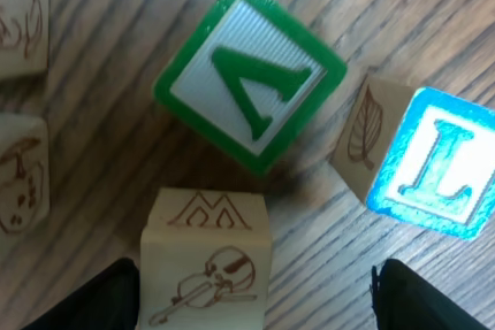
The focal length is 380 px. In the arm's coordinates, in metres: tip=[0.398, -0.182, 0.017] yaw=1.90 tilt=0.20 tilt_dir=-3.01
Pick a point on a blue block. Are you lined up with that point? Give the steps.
Blue block: at (459, 146)
Spot straight below the gripper: (248, 279)
Offset right in the picture ≈ 0.045 m
Offset up in the picture ≈ 0.037 m
Picture right, in the arm's axes = (cos(yaw), sin(yaw)) = (cos(1.90), sin(1.90)) = (-0.323, 0.946)
Picture up, in the arm's axes = (-sin(yaw), cos(yaw)) = (-0.946, -0.323)
Move = offset right × picture right + offset up × picture up = 0.045 × (-0.323, 0.946) + 0.037 × (-0.946, -0.323) = (-0.050, 0.031) m
Target = tip + move = (0.398, -0.182) + (-0.050, 0.031) = (0.348, -0.151) m
Distance to move = √((-0.050)² + 0.031²) = 0.059 m
Lined up (within 0.02 m)? 0.059 ≥ 0.02, so no
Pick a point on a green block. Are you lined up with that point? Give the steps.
Green block: at (249, 78)
Spot straight below the gripper: (248, 279)
Offset right in the picture ≈ -0.002 m
Offset up in the picture ≈ 0.051 m
Picture right, in the arm's axes = (cos(yaw), sin(yaw)) = (cos(1.90), sin(1.90)) = (-0.323, 0.946)
Picture up, in the arm's axes = (-sin(yaw), cos(yaw)) = (-0.946, -0.323)
Move = offset right × picture right + offset up × picture up = -0.002 × (-0.323, 0.946) + 0.051 × (-0.946, -0.323) = (-0.048, -0.018) m
Target = tip + move = (0.398, -0.182) + (-0.048, -0.018) = (0.350, -0.200) m
Distance to move = √((-0.048)² + (-0.018)²) = 0.051 m
Lined up (within 0.02 m)? 0.051 ≥ 0.02, so no
